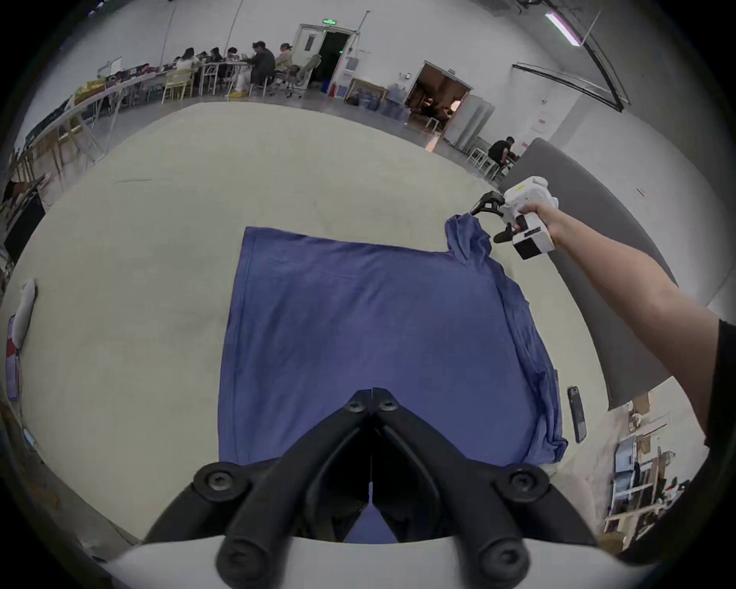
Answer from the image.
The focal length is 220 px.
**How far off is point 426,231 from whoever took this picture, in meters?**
0.458 meters.

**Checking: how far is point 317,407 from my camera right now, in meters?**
0.196 meters.

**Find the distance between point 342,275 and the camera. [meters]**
0.303 meters.

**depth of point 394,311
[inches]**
11.8 inches.

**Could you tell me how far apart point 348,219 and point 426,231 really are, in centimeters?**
18.1 centimeters.

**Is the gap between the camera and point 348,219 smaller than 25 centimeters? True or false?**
False.

